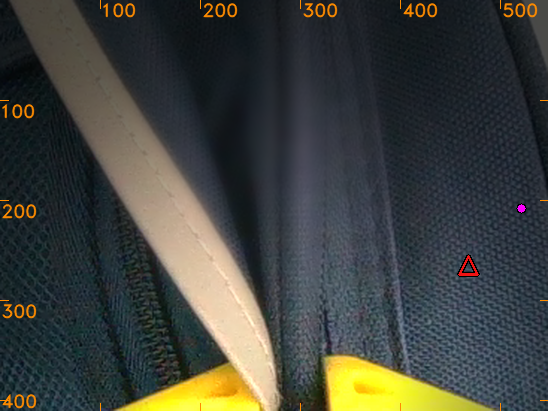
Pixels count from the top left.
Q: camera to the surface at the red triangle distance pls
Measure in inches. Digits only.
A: 4.2
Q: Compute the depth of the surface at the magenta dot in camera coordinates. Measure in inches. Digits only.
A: 4.2
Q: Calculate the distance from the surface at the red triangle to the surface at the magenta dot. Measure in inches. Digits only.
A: 0.6
